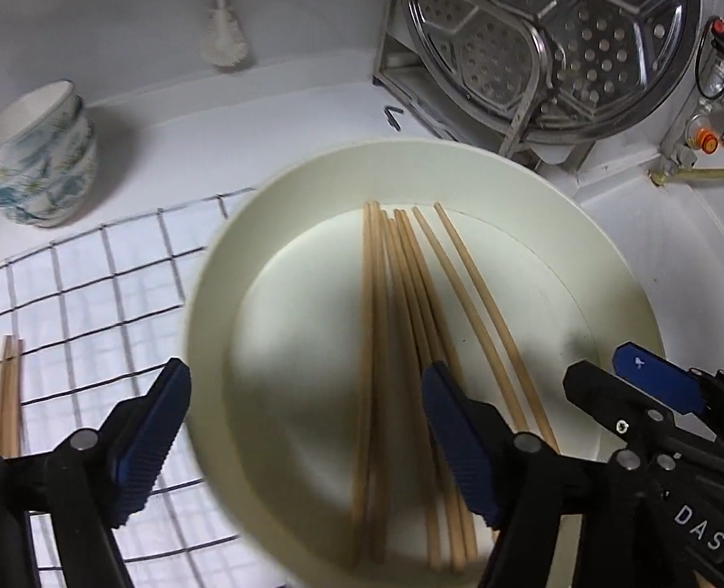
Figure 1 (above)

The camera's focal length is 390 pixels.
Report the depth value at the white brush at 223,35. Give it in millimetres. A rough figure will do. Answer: About 291 millimeters.
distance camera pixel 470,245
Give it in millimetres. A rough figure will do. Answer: It's about 284 millimeters away.
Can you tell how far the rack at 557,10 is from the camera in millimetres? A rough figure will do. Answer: About 213 millimeters from the camera.
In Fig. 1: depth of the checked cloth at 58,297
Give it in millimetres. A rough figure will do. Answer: I'd estimate 218 millimeters.
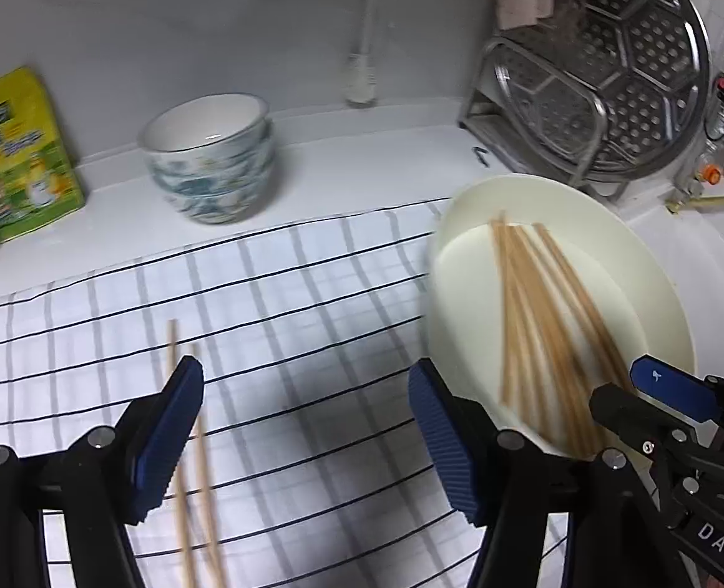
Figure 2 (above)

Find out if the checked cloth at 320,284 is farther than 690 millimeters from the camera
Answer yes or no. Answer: No.
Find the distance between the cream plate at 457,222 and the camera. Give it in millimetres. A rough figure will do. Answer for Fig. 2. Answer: 339 millimeters, roughly.
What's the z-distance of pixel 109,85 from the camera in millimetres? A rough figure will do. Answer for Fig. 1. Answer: That's 279 millimeters.
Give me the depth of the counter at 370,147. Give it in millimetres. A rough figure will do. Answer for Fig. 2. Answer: 472 millimeters or so.
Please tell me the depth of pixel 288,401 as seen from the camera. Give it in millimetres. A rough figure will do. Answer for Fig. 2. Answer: About 269 millimeters.
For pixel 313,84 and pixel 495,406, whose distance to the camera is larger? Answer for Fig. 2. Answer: Farther: pixel 313,84
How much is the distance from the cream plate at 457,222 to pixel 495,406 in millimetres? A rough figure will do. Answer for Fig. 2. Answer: That's roughly 185 millimeters.
